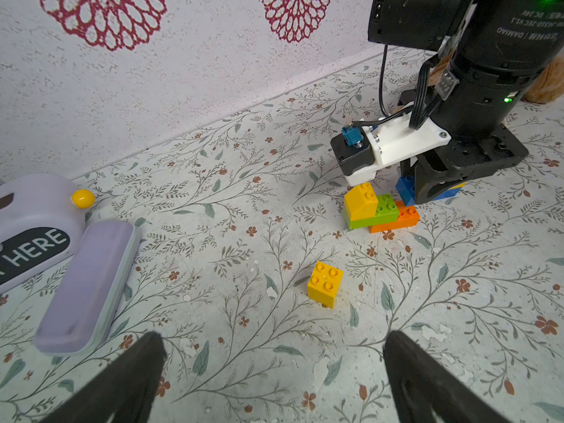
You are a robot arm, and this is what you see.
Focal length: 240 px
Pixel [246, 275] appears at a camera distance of 32.3 cm.
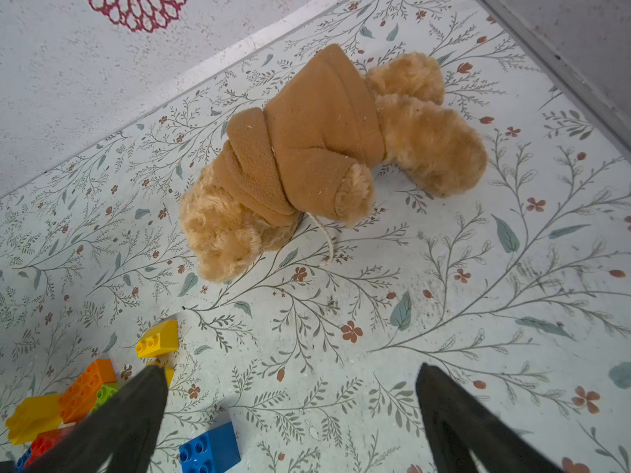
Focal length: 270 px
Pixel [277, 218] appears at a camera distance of 23.4 cm.
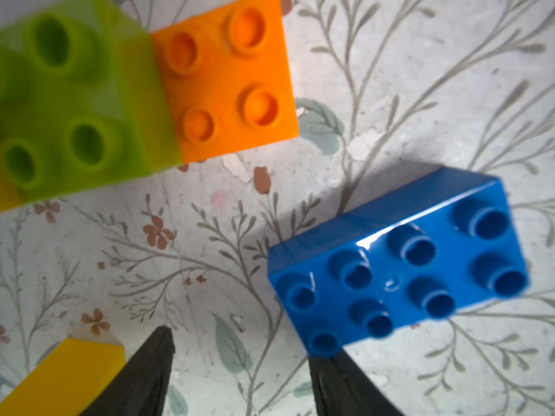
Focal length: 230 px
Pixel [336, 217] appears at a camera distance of 8.6 cm.
